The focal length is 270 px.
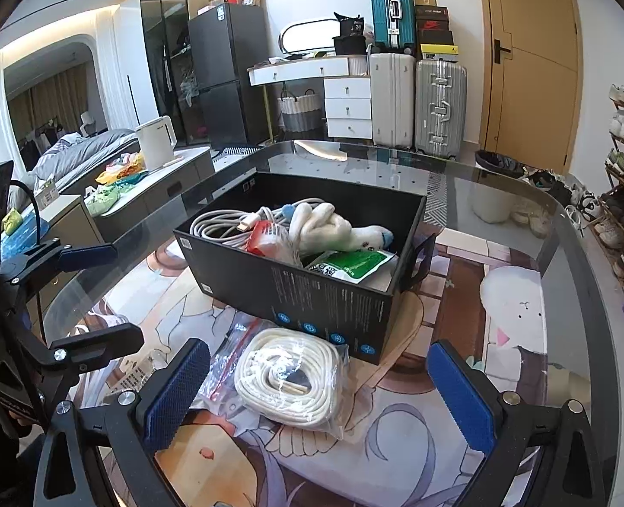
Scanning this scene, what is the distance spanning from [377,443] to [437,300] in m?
0.13

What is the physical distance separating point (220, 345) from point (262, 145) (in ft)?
7.55

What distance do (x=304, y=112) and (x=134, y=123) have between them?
93.84 inches

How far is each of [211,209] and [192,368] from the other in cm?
16.9

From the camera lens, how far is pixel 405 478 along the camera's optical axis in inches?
4.13

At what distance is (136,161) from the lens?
39.96 inches

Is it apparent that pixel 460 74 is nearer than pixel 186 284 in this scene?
No

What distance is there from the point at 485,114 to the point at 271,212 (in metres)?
2.30

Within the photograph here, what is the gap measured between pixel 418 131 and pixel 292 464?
1916 mm

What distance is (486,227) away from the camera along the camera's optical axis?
30.5 cm

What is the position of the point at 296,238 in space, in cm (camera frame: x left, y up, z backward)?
(1.2, 1.2, -20.8)

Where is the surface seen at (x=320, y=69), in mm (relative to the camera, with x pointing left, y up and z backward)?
(-53, 1329, -1576)

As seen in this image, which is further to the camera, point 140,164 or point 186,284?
point 140,164

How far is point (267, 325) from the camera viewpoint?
8.05 inches

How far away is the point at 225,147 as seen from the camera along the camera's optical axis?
2.30 metres

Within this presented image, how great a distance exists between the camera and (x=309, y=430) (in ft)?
0.46

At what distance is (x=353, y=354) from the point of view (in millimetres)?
175

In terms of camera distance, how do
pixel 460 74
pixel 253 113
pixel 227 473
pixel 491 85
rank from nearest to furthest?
pixel 227 473 → pixel 460 74 → pixel 491 85 → pixel 253 113

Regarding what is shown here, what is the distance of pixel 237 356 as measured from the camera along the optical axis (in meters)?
0.19

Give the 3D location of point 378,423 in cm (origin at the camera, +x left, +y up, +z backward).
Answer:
(-4.1, -10.5, -13.7)

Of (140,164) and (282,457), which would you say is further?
(140,164)

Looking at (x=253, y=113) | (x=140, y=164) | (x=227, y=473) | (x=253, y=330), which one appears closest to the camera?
(x=227, y=473)

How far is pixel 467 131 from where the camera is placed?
5.873ft
